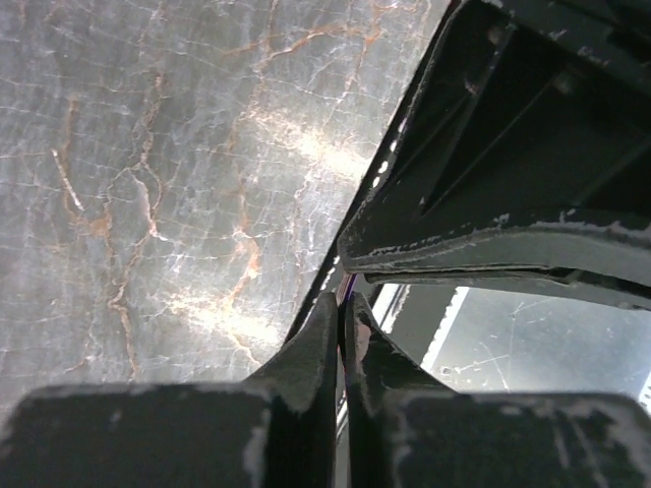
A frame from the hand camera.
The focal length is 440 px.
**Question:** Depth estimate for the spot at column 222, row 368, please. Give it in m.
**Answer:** Maybe 0.296 m.

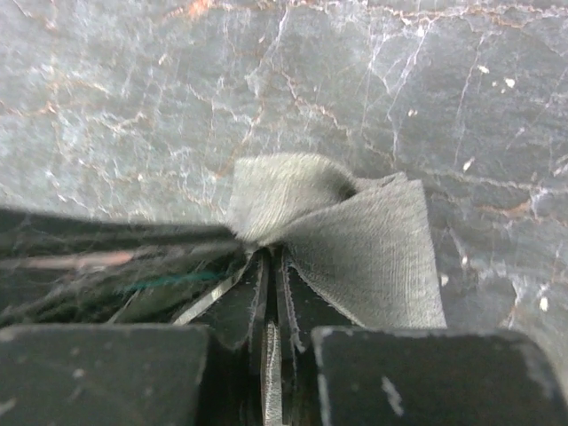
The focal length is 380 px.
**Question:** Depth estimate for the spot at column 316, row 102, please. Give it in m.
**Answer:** Maybe 0.176 m.

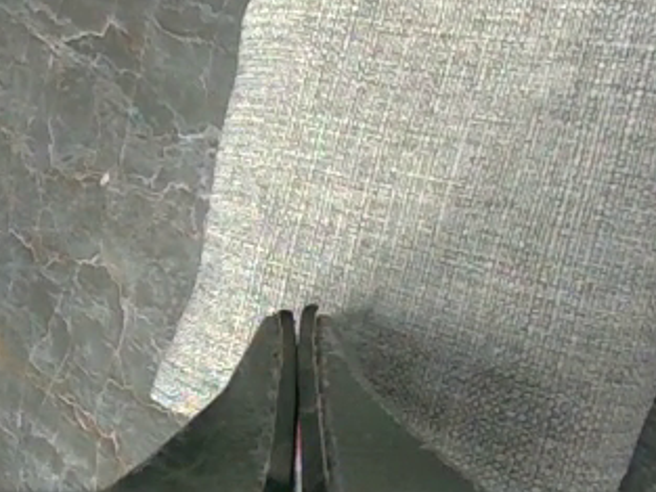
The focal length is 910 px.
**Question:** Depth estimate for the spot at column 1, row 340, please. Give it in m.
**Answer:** Maybe 0.250 m.

